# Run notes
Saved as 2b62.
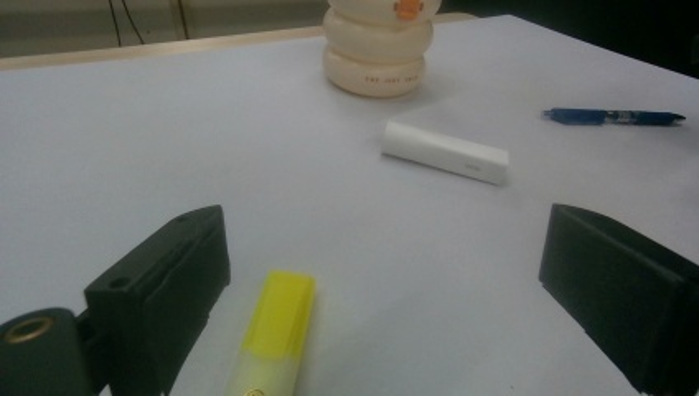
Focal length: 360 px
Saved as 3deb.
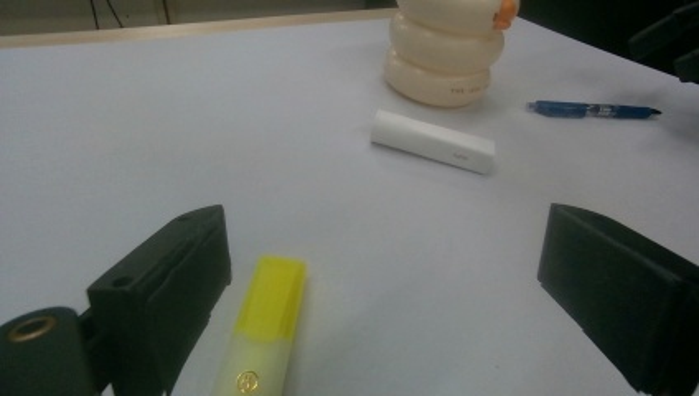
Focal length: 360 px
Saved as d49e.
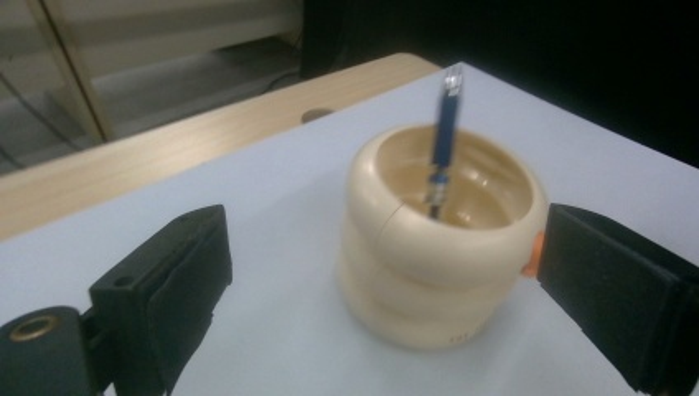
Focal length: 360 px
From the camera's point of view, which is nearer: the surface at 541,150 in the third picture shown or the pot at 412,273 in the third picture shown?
That's the pot at 412,273 in the third picture shown.

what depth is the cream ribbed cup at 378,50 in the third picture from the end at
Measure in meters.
It's roughly 0.304 metres from the lens.

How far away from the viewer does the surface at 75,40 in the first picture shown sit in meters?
1.148 metres.

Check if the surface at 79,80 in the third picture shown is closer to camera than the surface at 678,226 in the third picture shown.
No.

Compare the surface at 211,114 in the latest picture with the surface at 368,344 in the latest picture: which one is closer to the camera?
The surface at 368,344 in the latest picture.

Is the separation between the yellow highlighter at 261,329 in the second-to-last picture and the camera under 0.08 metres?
No.

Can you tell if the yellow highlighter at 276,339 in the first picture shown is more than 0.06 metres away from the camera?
Yes.

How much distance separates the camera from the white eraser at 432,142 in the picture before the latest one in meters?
I'd say 0.255 metres.

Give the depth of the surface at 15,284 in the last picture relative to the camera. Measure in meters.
The surface at 15,284 in the last picture sits about 0.211 metres away.

